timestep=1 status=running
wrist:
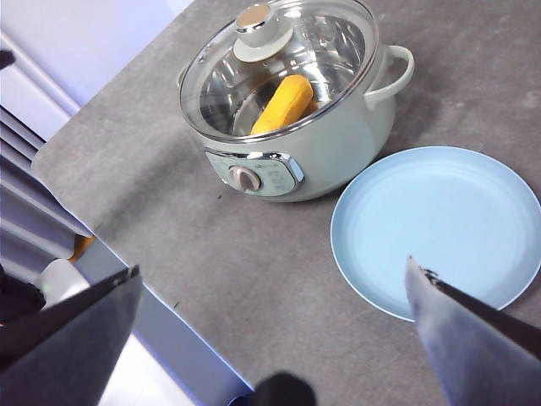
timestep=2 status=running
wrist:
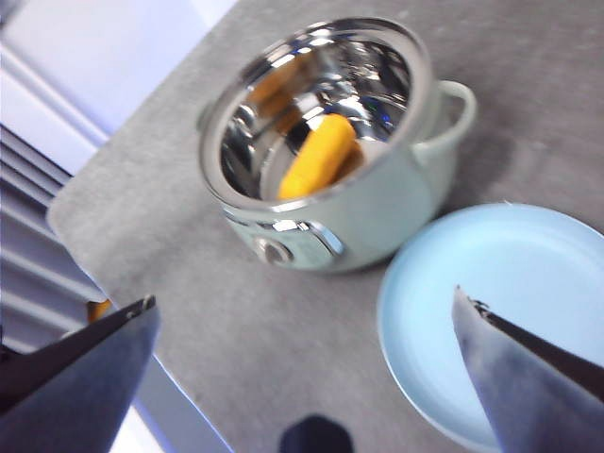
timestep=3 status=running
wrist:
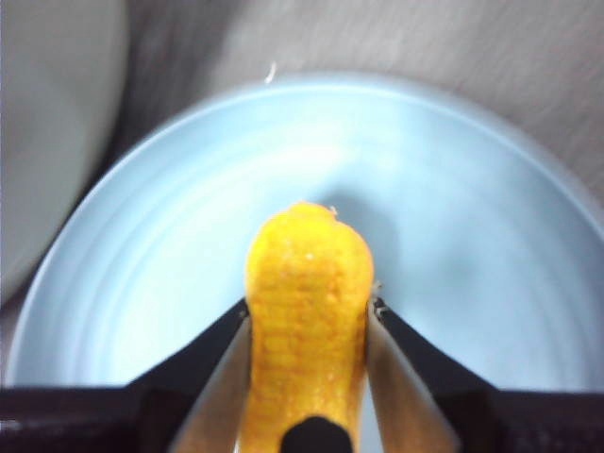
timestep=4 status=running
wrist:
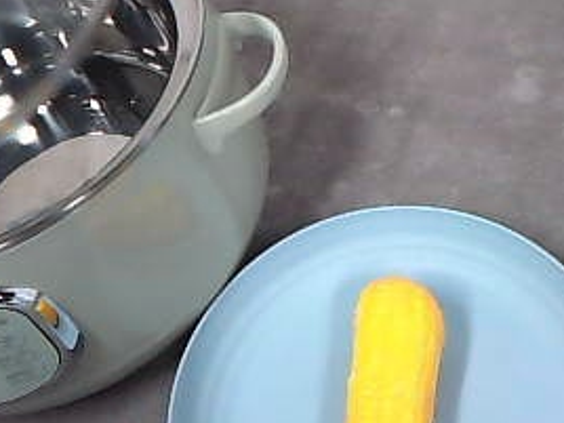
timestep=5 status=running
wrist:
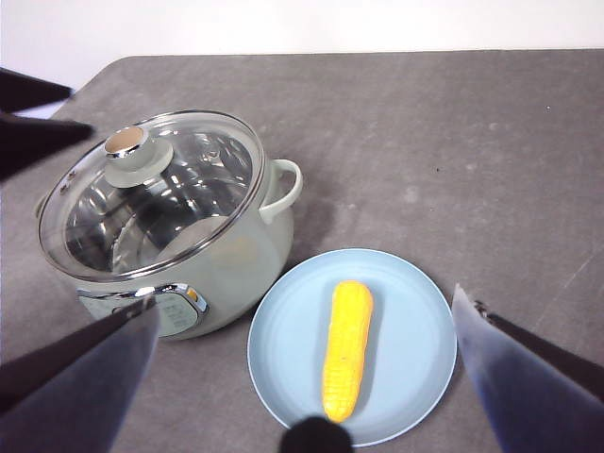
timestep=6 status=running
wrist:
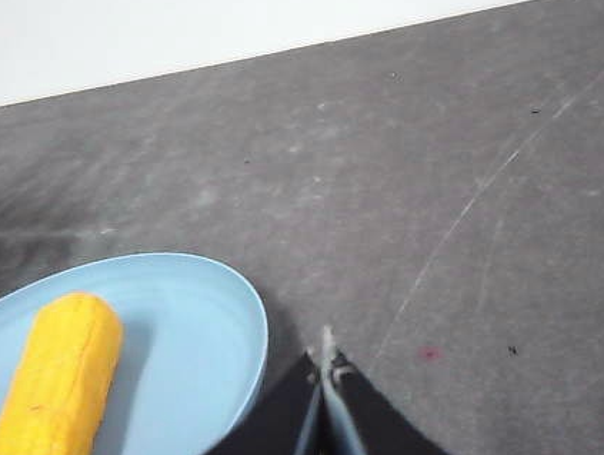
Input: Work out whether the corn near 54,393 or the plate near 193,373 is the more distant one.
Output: The plate.
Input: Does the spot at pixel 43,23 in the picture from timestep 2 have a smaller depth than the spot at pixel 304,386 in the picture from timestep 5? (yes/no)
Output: No.
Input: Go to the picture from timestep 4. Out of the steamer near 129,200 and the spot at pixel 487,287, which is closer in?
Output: The steamer near 129,200.
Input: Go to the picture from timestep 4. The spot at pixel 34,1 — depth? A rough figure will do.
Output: 520mm.
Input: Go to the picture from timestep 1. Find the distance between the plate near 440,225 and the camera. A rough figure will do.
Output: 402mm.
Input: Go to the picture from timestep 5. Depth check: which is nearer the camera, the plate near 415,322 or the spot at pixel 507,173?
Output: The plate near 415,322.
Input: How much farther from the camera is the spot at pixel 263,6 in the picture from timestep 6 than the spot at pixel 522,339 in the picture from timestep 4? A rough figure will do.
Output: 297mm.
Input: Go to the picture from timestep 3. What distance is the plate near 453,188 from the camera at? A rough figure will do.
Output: 145mm.
